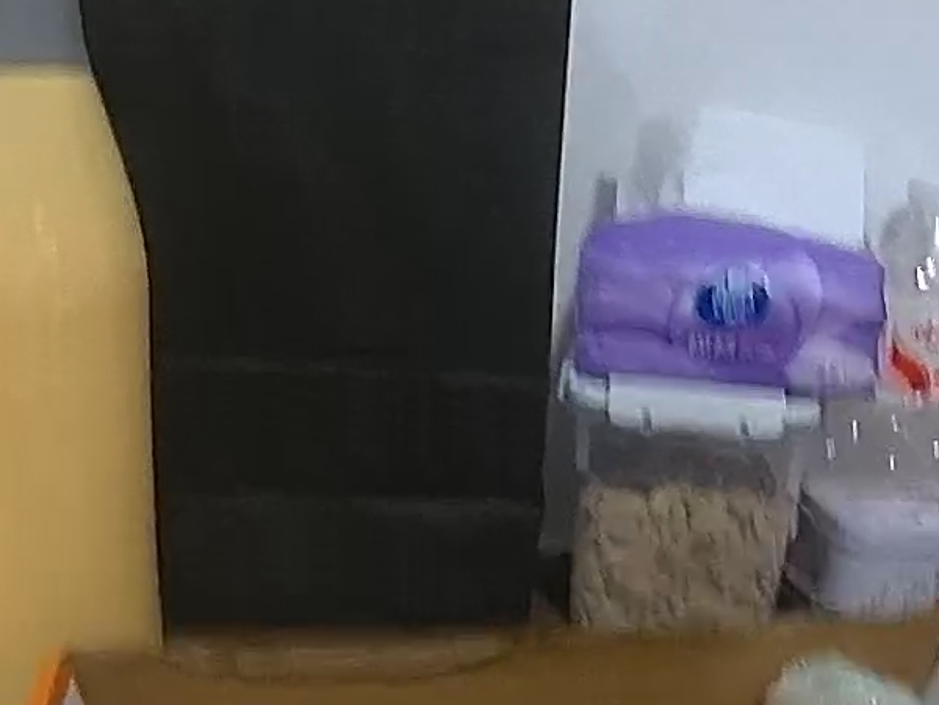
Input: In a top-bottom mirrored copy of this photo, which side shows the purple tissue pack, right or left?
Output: right
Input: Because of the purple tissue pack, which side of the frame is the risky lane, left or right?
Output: right
